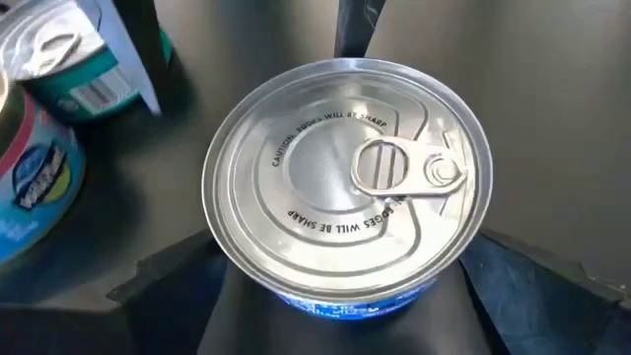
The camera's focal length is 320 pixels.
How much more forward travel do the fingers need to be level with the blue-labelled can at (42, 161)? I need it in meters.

Something like 0.018 m.

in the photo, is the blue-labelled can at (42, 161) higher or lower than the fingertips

The blue-labelled can at (42, 161) is higher in the photo.

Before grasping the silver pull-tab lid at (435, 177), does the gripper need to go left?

No.

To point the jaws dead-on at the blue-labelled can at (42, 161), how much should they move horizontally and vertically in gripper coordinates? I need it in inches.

Move 4.5 in to the left and 0.8 in up.

